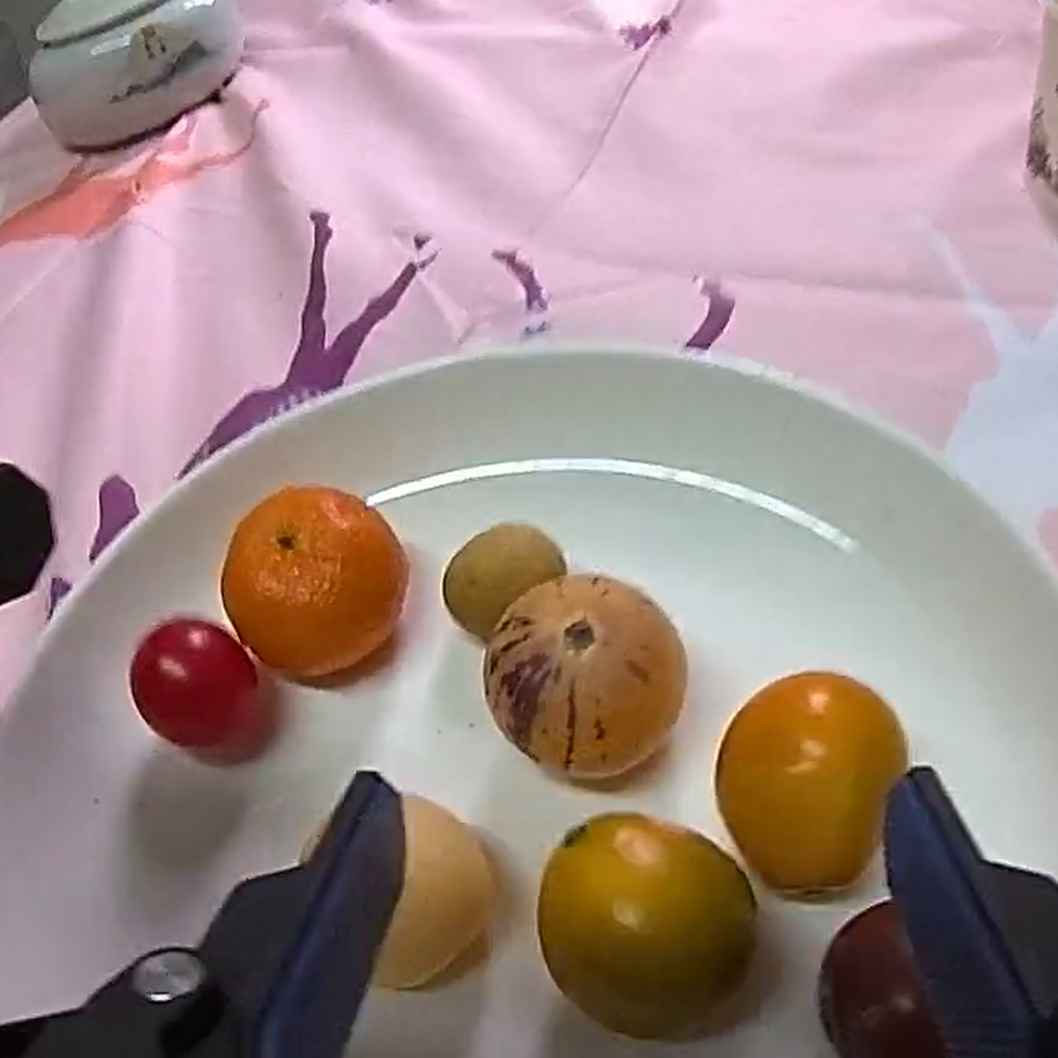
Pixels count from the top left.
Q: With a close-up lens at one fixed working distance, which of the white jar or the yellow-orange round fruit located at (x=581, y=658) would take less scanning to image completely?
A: the yellow-orange round fruit
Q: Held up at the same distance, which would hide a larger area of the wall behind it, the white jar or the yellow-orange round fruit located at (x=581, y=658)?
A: the white jar
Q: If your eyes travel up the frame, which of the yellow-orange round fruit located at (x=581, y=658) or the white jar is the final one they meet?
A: the white jar
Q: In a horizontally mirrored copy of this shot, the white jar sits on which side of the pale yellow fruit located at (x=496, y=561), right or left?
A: right
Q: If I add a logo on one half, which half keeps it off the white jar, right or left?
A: right
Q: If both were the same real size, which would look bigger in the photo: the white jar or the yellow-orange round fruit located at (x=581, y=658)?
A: the yellow-orange round fruit
